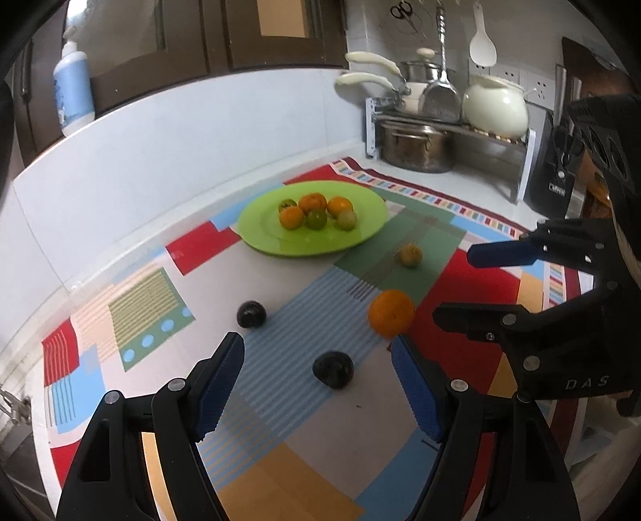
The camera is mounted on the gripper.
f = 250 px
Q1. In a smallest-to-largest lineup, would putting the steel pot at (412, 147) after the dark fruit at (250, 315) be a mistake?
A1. No

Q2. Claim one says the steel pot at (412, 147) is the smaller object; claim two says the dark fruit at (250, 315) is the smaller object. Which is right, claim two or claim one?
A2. Claim two

